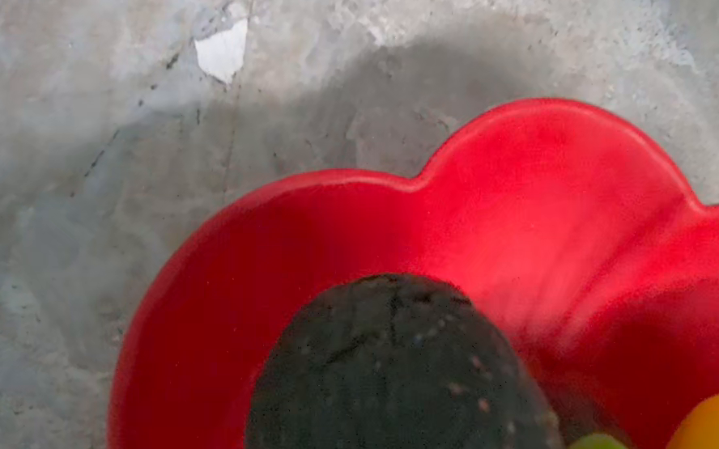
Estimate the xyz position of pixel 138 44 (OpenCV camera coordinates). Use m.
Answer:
(-0.067, -0.052, 0.171)

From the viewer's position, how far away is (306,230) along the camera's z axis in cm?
13.0

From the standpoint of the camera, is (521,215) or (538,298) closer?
(521,215)

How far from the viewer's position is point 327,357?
84mm

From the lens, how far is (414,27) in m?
0.192

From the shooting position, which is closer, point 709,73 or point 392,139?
point 392,139

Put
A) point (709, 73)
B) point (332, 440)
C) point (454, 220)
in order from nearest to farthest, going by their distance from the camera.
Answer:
point (332, 440) → point (454, 220) → point (709, 73)

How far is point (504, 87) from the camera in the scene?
197 millimetres

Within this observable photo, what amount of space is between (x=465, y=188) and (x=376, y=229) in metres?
0.027

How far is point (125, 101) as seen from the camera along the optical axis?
16.8 centimetres

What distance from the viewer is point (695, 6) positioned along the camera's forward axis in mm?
223

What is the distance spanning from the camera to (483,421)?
74 millimetres

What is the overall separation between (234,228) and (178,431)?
43 mm

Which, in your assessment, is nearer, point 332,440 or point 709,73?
point 332,440

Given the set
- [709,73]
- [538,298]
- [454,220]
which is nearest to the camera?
[454,220]

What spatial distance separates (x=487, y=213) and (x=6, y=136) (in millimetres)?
137

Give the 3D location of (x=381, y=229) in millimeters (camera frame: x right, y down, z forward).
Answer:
(6, 1, 138)

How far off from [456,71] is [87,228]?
0.420 ft

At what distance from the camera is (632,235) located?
161 mm

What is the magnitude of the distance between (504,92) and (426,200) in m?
0.082

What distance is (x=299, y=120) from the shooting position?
0.179 meters

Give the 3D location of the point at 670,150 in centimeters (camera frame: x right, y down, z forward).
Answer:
(12.7, -2.8, 21.1)

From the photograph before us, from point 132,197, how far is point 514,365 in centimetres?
12.6
